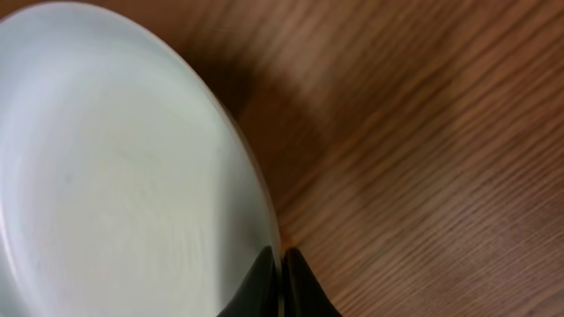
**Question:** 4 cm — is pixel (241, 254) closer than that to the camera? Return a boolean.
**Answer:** False

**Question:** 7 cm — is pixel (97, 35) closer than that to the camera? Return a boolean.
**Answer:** False

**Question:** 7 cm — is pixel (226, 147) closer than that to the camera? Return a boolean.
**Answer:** False

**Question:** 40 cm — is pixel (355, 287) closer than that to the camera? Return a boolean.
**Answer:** True

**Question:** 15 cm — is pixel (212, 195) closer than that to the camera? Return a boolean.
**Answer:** True

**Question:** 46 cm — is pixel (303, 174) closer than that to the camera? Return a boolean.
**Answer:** True

